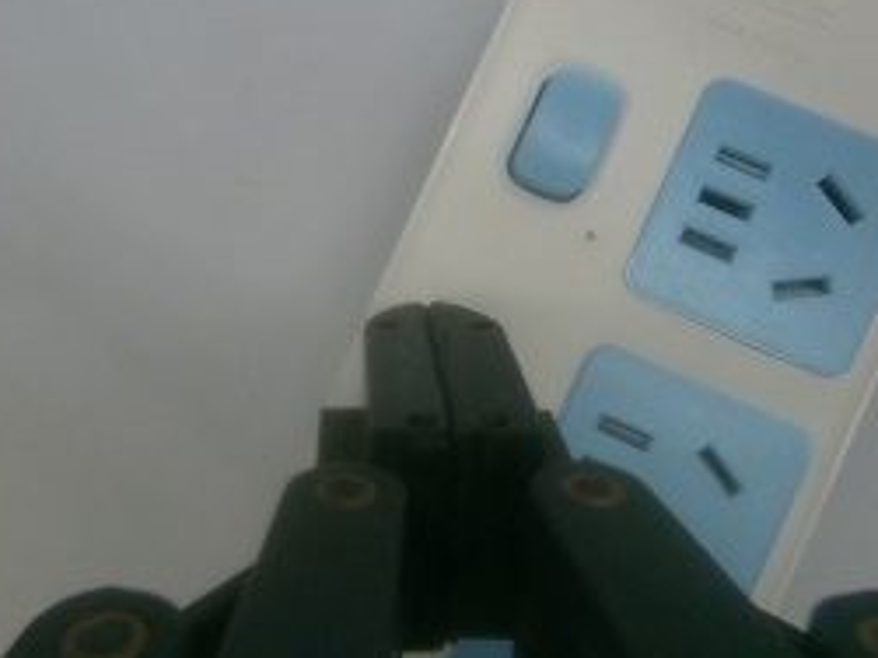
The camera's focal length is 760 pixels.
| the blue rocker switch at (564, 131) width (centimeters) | 1.2 |
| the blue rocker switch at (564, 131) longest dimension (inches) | 0.8 |
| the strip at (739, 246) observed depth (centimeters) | 10.8 |
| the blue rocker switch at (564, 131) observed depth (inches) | 4.3 |
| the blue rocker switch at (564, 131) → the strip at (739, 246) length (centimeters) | 3.0 |
